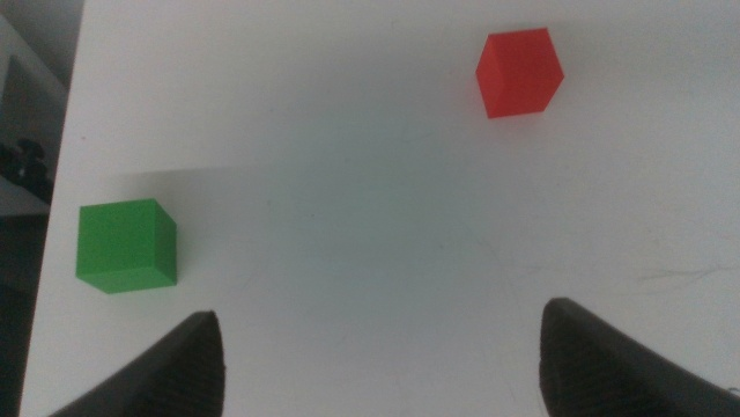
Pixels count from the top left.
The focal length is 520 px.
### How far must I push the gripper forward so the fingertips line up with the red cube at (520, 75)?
approximately 13 inches

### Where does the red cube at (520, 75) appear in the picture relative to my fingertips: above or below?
above

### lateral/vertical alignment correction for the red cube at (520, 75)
right 5 inches; up 1 inch

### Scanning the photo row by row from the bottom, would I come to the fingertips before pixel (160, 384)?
no

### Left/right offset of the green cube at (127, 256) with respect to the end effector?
left 6 inches

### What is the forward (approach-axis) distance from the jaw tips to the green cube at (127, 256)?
approximately 8 inches

